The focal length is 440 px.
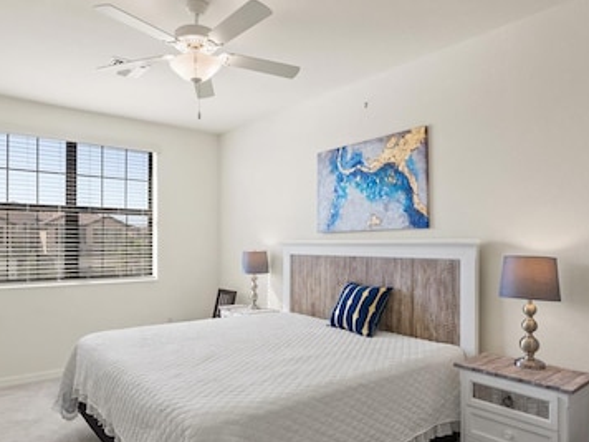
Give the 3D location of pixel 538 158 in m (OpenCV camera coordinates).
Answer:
(1.47, -0.37, 2.87)

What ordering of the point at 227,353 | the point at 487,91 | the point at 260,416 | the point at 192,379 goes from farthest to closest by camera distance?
1. the point at 487,91
2. the point at 227,353
3. the point at 192,379
4. the point at 260,416

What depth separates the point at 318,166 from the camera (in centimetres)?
425

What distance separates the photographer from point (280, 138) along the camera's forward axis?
472cm

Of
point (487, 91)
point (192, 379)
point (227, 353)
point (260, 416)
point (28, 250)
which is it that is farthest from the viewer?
point (28, 250)

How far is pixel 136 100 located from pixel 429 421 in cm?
366

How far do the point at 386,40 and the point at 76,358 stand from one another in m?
3.03

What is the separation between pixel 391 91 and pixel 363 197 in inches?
34.2

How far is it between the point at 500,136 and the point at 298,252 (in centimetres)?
202

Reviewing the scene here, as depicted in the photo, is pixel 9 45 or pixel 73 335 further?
pixel 73 335

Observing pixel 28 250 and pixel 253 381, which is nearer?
pixel 253 381

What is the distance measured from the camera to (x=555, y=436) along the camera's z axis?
2.24 meters

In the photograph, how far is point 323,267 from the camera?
4.07m

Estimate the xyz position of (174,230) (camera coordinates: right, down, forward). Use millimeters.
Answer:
(-1464, 129, 5191)

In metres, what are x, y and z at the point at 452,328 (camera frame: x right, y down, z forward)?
(1.06, 0.74, 3.08)

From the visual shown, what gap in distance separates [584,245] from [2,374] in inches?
187

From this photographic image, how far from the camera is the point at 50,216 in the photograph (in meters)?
4.35

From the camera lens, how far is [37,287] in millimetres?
4134

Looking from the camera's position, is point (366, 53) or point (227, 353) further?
point (366, 53)

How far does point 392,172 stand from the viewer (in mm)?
3627

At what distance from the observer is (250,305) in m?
4.97

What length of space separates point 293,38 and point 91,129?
265 centimetres

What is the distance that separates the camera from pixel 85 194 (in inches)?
181
